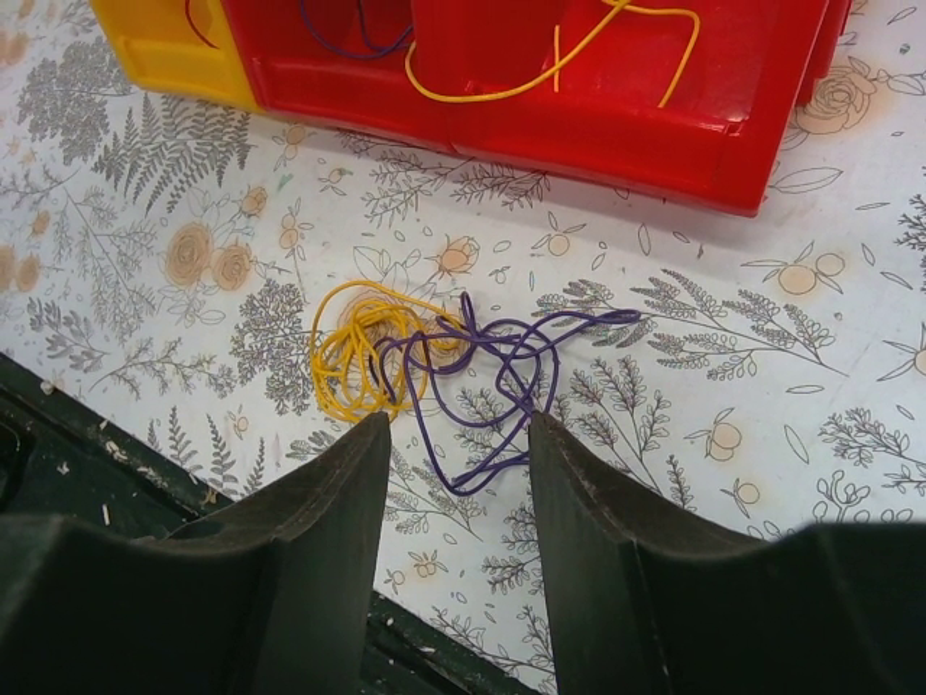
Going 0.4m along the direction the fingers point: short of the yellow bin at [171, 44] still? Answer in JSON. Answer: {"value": false}
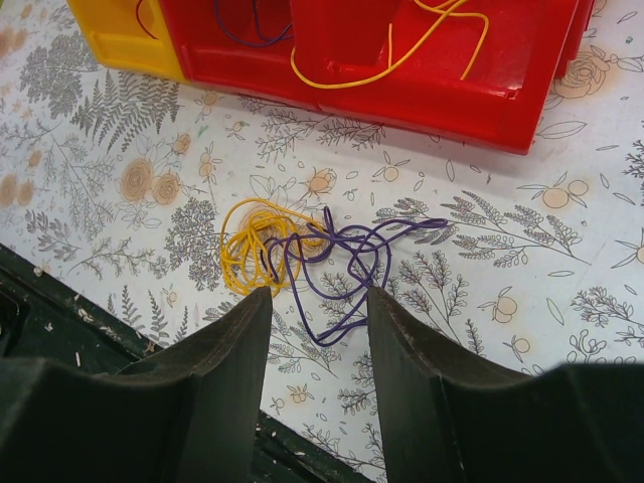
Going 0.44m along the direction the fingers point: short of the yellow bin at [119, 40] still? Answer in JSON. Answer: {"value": false}
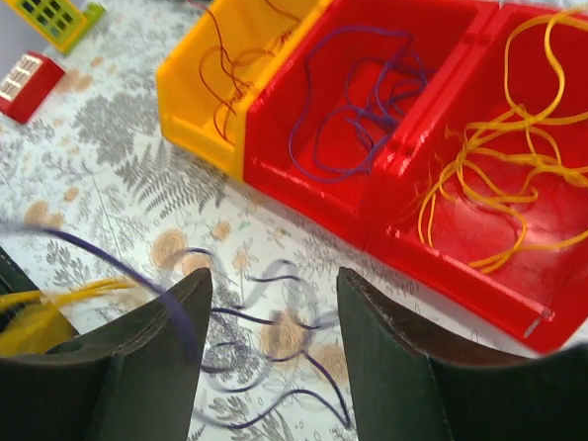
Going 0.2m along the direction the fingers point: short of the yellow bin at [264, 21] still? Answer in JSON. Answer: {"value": true}
